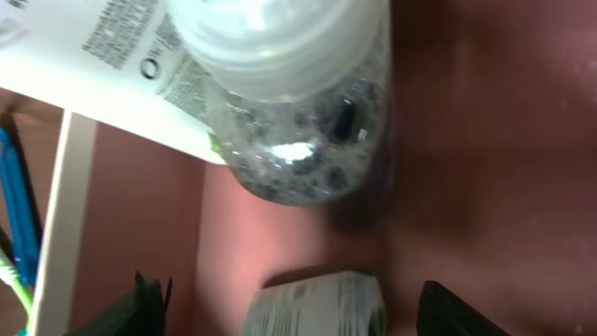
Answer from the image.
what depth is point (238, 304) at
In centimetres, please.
About 18.4 centimetres
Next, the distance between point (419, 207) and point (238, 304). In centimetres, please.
About 9.5 centimetres
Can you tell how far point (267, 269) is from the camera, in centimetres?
About 18.5 centimetres
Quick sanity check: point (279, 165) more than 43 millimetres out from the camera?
Yes
